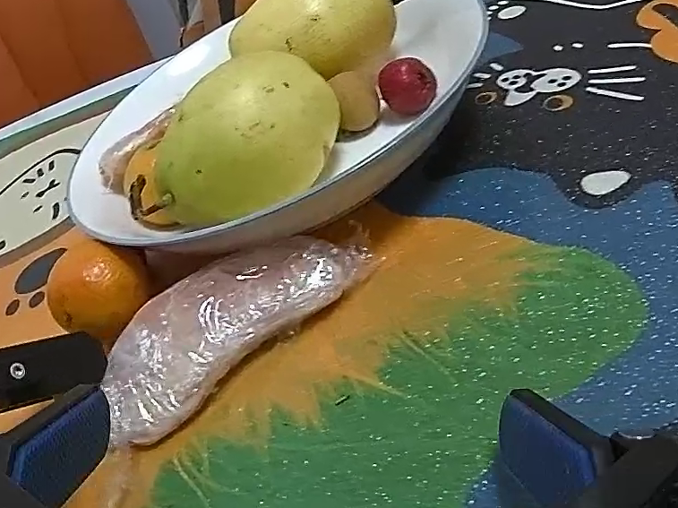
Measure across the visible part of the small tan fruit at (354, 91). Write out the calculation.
Actual size ≈ 2.7 cm
Endpoints: (349, 71), (364, 130)
Size in the image = √((364 − 349)² + (130 − 71)²) = 61 px
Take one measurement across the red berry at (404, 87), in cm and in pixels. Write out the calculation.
Actual size ≈ 2.4 cm
Endpoints: (387, 104), (427, 65)
Size in the image = √((427 − 387)² + (104 − 65)²) = 56 px
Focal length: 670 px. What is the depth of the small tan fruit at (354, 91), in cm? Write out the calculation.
Depth = focal length × actual size / size in the image = 670 × 2.7 / 61 = 29.7 cm
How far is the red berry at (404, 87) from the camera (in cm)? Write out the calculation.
Depth = focal length × actual size / size in the image = 670 × 2.4 / 56 = 28.7 cm
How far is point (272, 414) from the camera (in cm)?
20.4
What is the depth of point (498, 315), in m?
0.20
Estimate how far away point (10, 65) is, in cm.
105.6
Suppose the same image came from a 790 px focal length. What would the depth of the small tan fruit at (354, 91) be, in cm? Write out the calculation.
Depth = focal length × actual size / size in the image = 790 × 2.7 / 61 = 35.0 cm
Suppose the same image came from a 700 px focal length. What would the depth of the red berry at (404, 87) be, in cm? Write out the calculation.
Depth = focal length × actual size / size in the image = 700 × 2.4 / 56 = 30.0 cm
